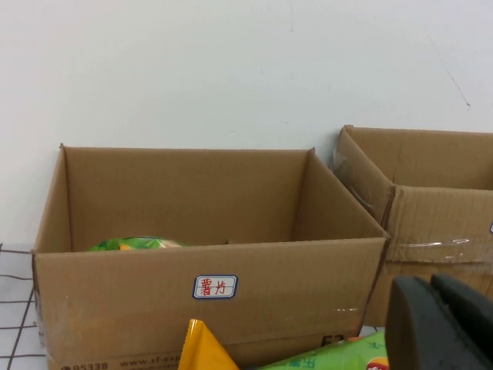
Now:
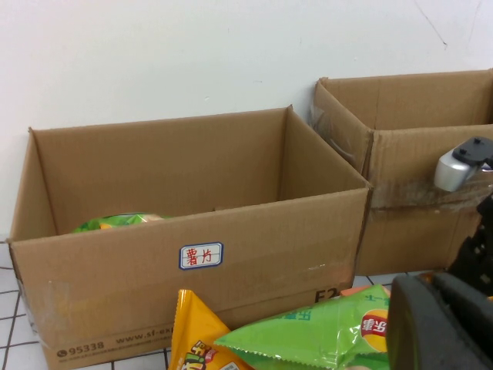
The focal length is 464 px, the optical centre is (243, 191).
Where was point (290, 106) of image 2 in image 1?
[313, 149]
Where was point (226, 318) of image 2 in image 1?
[232, 353]
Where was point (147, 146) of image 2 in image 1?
[171, 174]
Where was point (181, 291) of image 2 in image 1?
[192, 321]
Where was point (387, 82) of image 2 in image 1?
[410, 136]
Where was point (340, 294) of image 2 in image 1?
[345, 339]
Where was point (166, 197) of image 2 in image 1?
[182, 225]
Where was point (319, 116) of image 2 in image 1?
[341, 162]
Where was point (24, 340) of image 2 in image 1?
[30, 352]
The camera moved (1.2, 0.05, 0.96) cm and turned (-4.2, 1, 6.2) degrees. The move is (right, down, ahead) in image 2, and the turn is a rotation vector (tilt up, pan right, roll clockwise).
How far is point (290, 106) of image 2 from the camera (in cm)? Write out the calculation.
In image 1: (313, 149)
Lens distortion: small
Corrected for the turn = (313, 149) rotated by (4.2, -1, -6.2) degrees = (299, 108)
Shift in x = 299 - 290 = 9 px, too small to triangulate
Estimated depth ≈ 59.5 cm
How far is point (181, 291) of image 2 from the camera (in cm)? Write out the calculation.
In image 1: (192, 321)
Lens distortion: small
Corrected for the turn = (192, 321) rotated by (4.2, -1, -6.2) degrees = (197, 290)
Shift in x = 197 - 181 = 16 px
Pixels from centre = 197 - 243 = -46 px
Depth = (focal length * move right - pixels from centre * move ahead) / shift = (464 * 1.2 - (-46) * 0.96) / 16 = (556.8 - (-44.16)) / 16 = 600.96 / 16 = 37.6 cm
